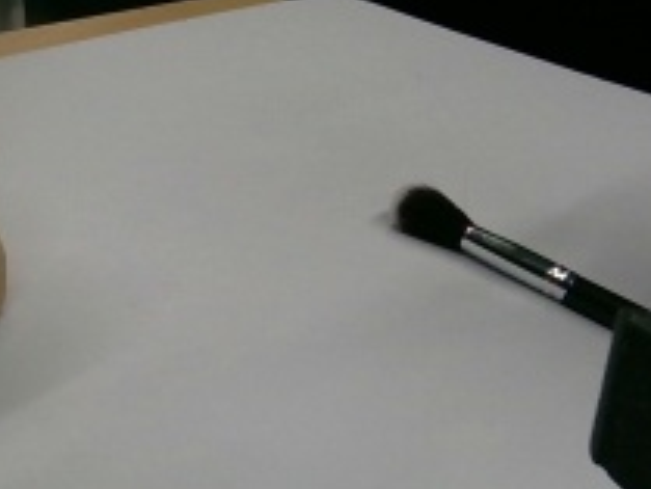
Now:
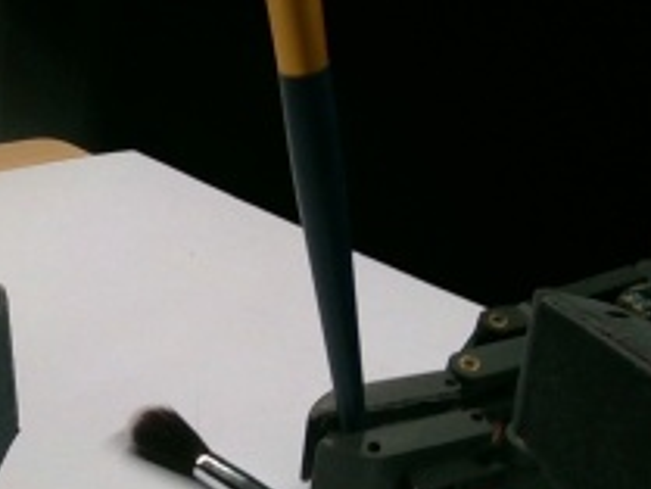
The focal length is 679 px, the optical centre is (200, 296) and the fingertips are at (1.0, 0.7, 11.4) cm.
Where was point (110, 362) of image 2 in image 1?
[359, 159]
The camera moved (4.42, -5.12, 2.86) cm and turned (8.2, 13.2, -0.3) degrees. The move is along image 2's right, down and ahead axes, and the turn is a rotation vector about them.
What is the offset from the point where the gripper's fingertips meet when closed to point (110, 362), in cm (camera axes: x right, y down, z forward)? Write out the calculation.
Same point in image 1: (359, 159)
Lens distortion: small
Corrected for the turn = (359, 159) rotated by (-8.2, -13.2, 0.3) degrees = (199, 261)
Disparity in y = 261 − 362 = -101 px
Pixels from centre = 261 − 296 = -35 px
Depth = (focal length × move down − pixels from centre × move ahead) / disparity = (679 × (-5.12) − (-35) × 2.86) / (-101) = (-3476.48 − (-100.1)) / (-101) = -3376.38 / (-101) = 33.4 cm
Right of the camera = (x − centre x) × depth / focal length = (110 − 200) × 33.4 / 679 = -4.4 cm
Down from the camera = (y − centre y) × depth / focal length = (362 − 296) × 33.4 / 679 = 3.2 cm
Offset = (right, down, depth) − fingertips = (-4.4, 3.2, 33.4) − (1.0, 0.7, 11.4) = (-5.4, 2.5, 22.0) cm
Between the fingers? no
